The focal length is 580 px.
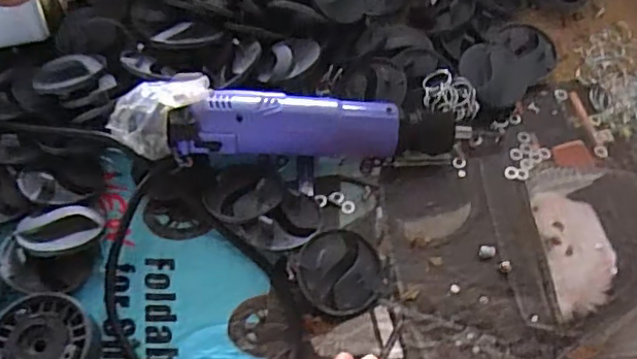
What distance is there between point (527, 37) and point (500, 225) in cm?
17.9

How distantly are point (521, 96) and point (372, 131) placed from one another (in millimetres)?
137

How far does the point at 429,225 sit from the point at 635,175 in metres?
0.160

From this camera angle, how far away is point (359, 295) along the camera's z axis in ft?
1.263

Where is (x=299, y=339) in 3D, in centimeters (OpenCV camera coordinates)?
(-1.2, 10.5, 37.2)

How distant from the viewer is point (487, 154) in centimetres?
44.9

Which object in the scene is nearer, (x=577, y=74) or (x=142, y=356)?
(x=142, y=356)

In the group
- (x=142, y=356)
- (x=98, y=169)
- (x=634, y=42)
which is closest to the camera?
(x=142, y=356)

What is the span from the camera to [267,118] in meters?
0.413

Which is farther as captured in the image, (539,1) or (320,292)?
(539,1)

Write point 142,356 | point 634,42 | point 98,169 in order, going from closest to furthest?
point 142,356 → point 98,169 → point 634,42

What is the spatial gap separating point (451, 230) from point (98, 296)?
0.814ft

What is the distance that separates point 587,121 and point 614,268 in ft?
0.423

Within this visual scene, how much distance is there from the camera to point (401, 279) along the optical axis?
1.293ft

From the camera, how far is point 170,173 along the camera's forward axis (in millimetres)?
417

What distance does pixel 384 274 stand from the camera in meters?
0.395

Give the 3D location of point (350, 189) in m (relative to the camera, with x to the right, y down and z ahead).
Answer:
(0.025, 0.008, 0.436)

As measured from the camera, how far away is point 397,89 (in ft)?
1.507

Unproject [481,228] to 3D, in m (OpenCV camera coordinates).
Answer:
(0.117, 0.036, 0.414)

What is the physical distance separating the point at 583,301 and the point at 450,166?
13.5cm

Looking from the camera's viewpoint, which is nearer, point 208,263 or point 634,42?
point 208,263

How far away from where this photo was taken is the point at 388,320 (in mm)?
381

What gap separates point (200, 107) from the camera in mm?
403
